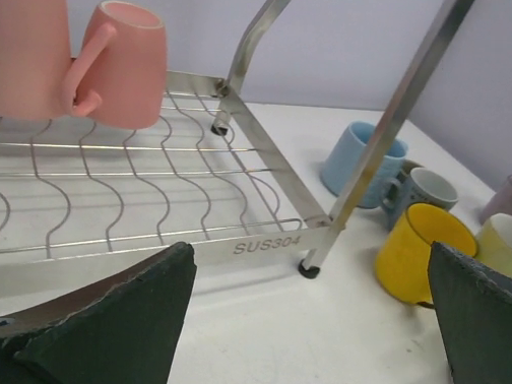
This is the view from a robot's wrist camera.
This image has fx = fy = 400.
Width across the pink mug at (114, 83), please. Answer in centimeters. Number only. 7.8
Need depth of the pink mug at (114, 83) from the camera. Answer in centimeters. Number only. 37.6
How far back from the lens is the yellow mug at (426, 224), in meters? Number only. 0.467
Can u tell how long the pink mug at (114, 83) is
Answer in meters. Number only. 0.120
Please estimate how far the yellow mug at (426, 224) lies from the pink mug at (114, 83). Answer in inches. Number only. 14.2
